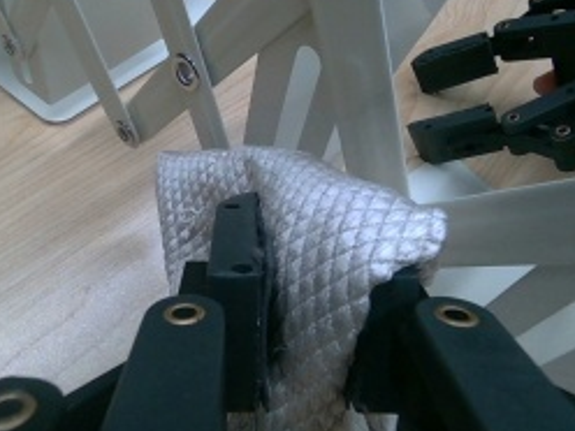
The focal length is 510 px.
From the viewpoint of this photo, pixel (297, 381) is 0.087m away.
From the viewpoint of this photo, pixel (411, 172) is 0.258m away.
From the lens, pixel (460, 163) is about 0.269m away.
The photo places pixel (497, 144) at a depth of 0.241m.
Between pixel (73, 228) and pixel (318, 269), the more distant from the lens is pixel (73, 228).
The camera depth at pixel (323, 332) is 0.084m.
